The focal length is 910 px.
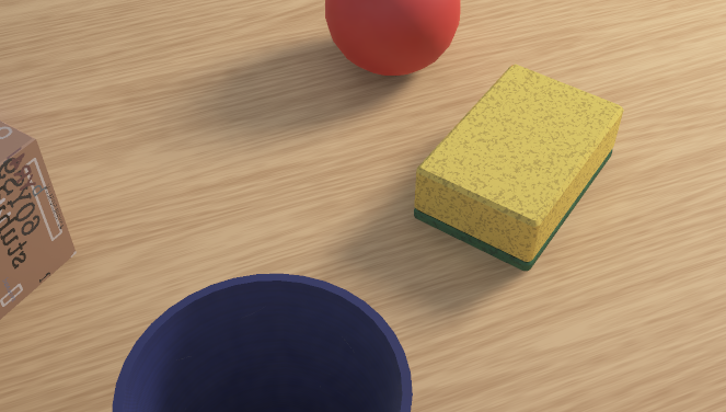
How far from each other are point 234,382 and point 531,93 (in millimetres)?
233

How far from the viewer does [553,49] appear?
21.73 inches

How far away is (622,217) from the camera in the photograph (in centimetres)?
45.7

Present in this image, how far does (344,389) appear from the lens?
0.32m

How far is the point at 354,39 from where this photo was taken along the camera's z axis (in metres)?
0.50

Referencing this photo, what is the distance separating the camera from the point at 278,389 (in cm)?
32.8

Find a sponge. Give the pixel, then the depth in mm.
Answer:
(517, 166), 433 mm

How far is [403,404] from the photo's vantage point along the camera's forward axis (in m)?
0.26

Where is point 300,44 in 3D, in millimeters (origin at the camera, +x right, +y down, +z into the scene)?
(-38, -98, 555)

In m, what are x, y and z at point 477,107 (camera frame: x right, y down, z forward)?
(0.058, -0.050, 0.462)

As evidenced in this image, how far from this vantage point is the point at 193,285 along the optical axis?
1.402 feet

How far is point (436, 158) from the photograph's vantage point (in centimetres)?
43.6

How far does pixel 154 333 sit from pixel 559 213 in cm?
22.3

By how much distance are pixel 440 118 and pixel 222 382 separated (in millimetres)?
240
